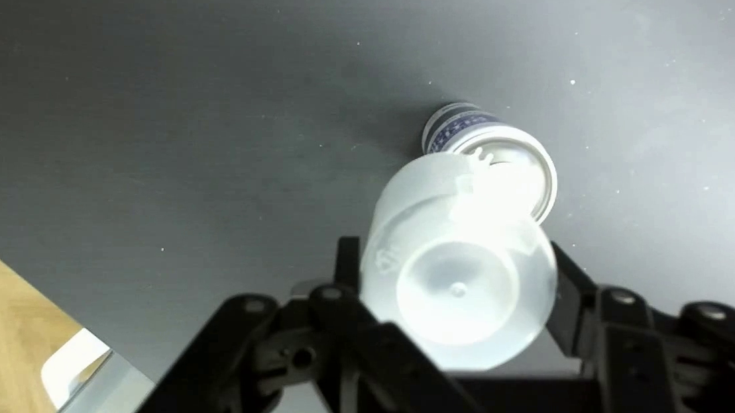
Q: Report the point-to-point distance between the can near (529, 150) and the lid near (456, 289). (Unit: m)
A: 0.121
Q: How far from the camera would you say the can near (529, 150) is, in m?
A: 0.241
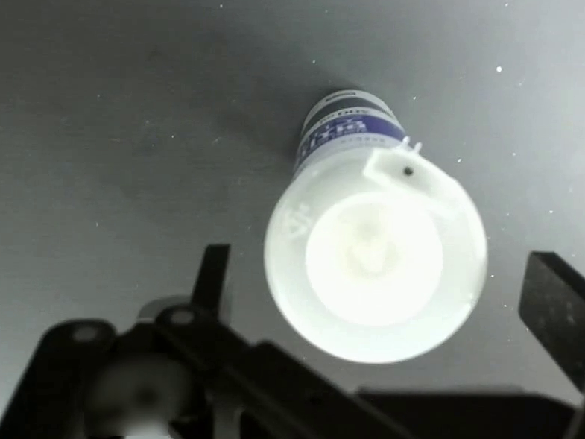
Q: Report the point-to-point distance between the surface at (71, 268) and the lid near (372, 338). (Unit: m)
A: 0.295
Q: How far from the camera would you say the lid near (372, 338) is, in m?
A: 0.179
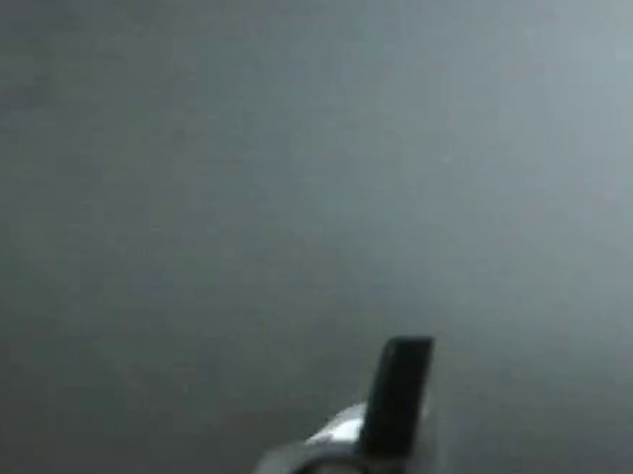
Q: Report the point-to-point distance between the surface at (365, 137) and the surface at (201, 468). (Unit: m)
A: 0.187
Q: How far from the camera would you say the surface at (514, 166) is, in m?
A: 0.491
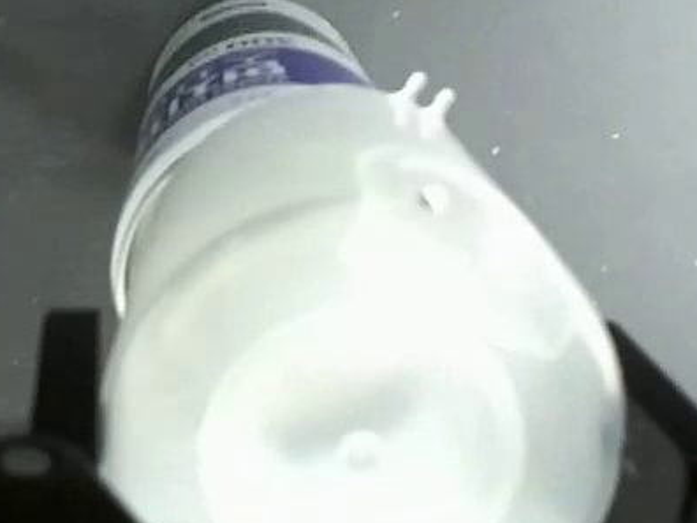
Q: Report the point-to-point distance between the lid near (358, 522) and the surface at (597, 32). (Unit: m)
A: 0.265
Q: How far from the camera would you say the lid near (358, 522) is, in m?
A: 0.150
